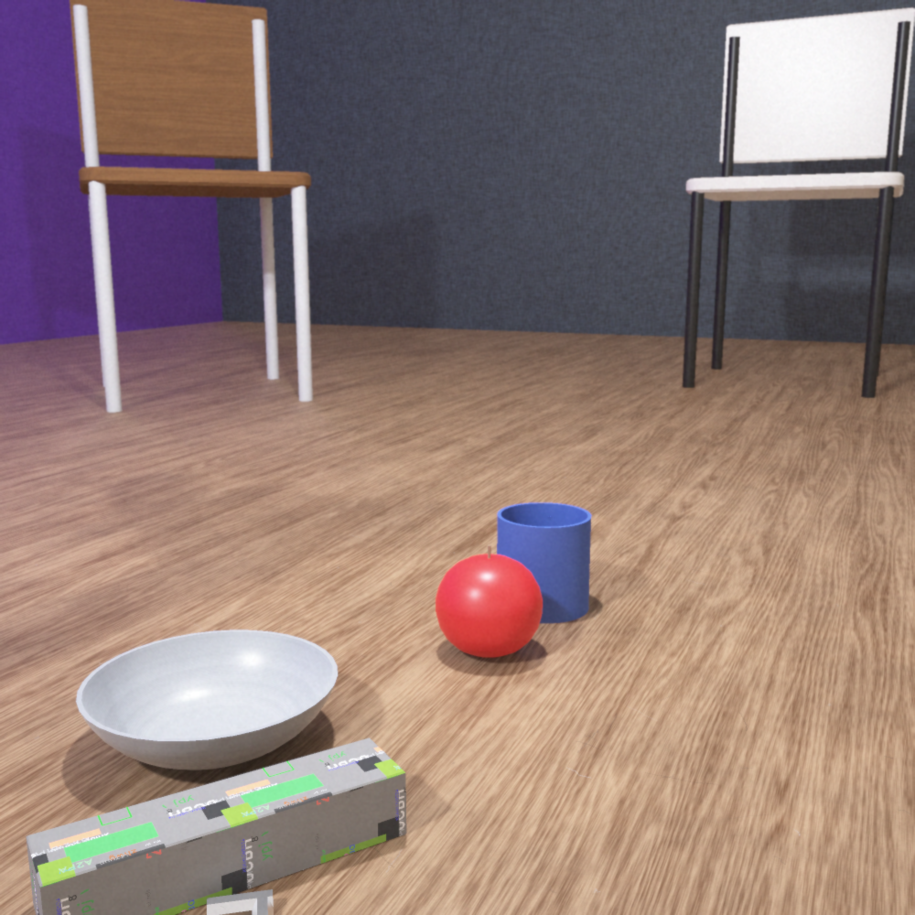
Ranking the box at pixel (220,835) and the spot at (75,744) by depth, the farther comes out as the spot at (75,744).
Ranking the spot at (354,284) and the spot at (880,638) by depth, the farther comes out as the spot at (354,284).
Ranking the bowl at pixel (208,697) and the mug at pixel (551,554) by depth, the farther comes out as the mug.
